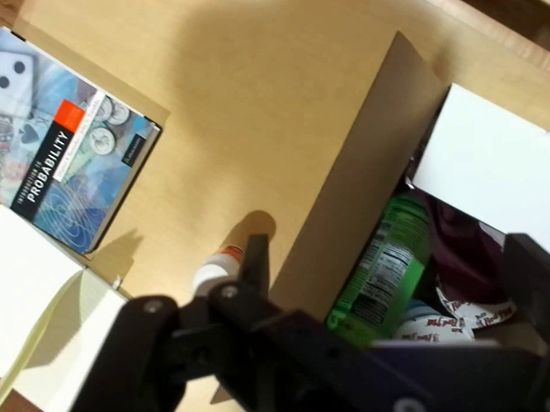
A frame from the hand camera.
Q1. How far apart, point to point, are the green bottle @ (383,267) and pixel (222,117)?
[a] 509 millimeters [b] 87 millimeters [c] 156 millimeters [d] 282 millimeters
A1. [d] 282 millimeters

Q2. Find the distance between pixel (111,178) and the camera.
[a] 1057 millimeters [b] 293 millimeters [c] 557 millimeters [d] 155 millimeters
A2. [c] 557 millimeters

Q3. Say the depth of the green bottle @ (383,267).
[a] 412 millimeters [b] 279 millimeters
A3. [a] 412 millimeters

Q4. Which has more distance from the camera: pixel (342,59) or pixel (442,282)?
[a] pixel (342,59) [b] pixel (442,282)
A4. [a] pixel (342,59)

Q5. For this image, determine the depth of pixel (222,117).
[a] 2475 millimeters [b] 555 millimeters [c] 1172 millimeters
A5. [b] 555 millimeters

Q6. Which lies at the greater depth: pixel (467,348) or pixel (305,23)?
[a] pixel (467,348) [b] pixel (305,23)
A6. [b] pixel (305,23)

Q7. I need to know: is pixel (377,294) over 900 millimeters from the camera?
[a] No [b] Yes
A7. [a] No

